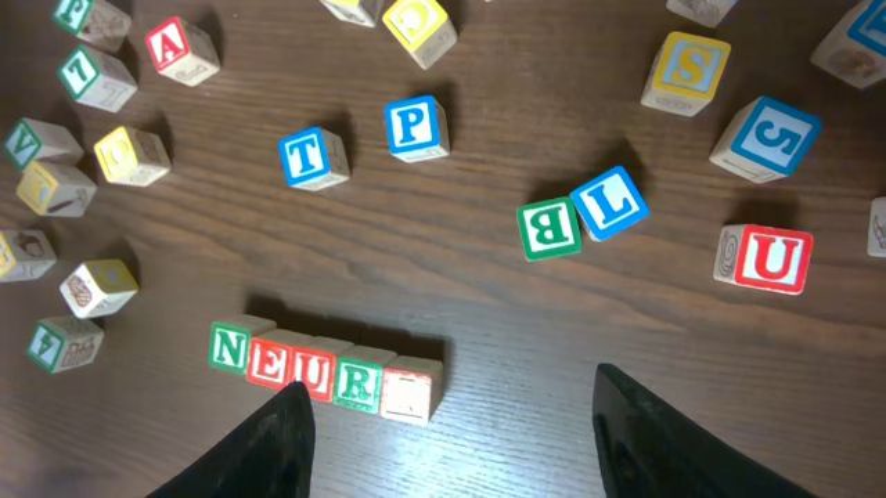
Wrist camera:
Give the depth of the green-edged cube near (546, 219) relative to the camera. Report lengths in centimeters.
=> Approximately 24.0 centimeters.
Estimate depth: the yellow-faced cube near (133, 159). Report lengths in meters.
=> 0.306 meters from the camera.
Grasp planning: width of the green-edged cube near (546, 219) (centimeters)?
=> Somewhere near 3.0 centimeters.
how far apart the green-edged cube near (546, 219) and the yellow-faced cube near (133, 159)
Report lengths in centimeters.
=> roughly 27.8 centimeters
